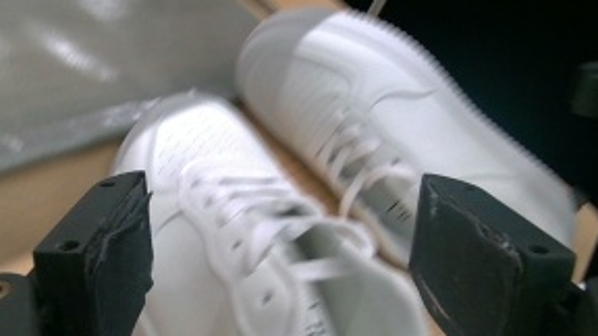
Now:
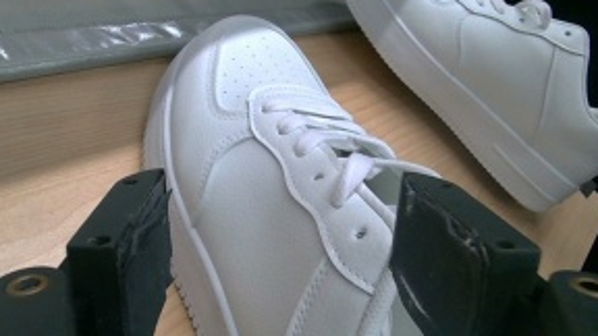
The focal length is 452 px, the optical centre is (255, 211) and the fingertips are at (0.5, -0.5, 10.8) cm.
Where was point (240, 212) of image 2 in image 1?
[172, 287]
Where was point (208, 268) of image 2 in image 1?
out of view
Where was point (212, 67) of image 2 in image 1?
[150, 147]
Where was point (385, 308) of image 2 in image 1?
out of view
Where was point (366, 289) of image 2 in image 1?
out of view
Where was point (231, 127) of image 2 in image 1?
[164, 204]
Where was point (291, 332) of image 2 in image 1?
out of view
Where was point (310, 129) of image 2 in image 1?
[233, 199]
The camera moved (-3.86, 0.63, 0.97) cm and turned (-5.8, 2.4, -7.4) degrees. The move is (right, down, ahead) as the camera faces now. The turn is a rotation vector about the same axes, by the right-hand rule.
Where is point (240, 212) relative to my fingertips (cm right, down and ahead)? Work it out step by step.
Same point in image 1: (172, 287)
Lens distortion: small
With the camera's turn undone = (172, 287) rotated by (5.8, -2.4, 7.4) degrees = (147, 229)
Parallax in x = 147 − 240 = -93 px
Pixels from centre = 147 − 255 = -108 px
Depth = (focal length × move right − pixels from centre × move ahead) / parallax = (452 × (-3.86) − (-108) × 0.97) / (-93) = (-1744.72 − (-104.76)) / (-93) = -1639.96 / (-93) = 17.6 cm
Right of the camera = (x − centre x) × depth / focal length = (240 − 255) × 17.6 / 452 = -0.6 cm
Down from the camera = (y − centre y) × depth / focal length = (212 − 211) × 17.6 / 452 = 0.0 cm
Offset = (right, down, depth) − fingertips = (-0.6, 0.0, 17.6) − (0.5, -0.5, 10.8) = (-1.1, 0.5, 6.8) cm
Would closing now pinch that exact spot? no
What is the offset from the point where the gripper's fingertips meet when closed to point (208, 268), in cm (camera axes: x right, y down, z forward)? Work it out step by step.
Same point in image 1: out of view, so can't triangulate
Depth by eye ≈ 18.7 cm
Right of the camera = (x − centre x) × depth / focal length = (208 − 255) × 18.7 / 452 = -1.9 cm
Down from the camera = (y − centre y) × depth / focal length = (268 − 211) × 18.7 / 452 = 2.4 cm
Offset = (right, down, depth) − fingertips = (-1.9, 2.4, 18.7) − (0.5, -0.5, 10.8) = (-2.4, 2.9, 7.9) cm
Would closing now pinch that exact spot? no
